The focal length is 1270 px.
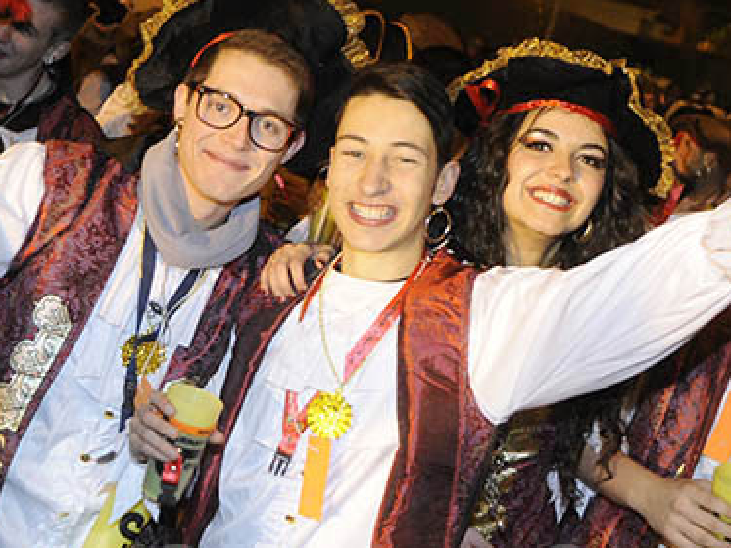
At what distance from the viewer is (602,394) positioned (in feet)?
11.4

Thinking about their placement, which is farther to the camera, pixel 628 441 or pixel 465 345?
pixel 628 441

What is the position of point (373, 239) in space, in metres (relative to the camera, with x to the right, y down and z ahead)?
(0.02, -0.08, 2.84)

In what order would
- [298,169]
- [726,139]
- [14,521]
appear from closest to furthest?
[14,521] → [298,169] → [726,139]

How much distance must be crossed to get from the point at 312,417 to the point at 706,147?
22.1ft

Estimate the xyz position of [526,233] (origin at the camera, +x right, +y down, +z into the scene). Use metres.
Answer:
(0.44, -0.11, 3.53)

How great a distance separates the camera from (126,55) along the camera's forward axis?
939 centimetres

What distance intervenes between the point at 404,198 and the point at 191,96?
62cm

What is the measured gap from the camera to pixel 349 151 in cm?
290

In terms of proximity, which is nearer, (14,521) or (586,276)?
(586,276)

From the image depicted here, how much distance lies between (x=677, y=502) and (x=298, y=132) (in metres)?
1.29

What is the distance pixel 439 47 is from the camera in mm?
6457

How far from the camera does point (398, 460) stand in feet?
8.64

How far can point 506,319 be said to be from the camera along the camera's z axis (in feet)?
8.68

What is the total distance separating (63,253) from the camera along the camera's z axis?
9.62 feet

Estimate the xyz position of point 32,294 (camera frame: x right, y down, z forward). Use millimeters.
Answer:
(-770, 48, 2922)

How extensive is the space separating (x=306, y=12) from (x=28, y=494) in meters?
1.34

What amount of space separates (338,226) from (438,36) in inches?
167

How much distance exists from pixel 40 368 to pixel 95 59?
209 inches

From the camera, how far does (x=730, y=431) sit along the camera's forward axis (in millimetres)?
3360

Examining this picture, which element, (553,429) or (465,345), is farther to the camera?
(553,429)

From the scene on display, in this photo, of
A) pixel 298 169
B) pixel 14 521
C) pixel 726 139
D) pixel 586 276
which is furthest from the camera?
pixel 726 139

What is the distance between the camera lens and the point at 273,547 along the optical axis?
266 centimetres
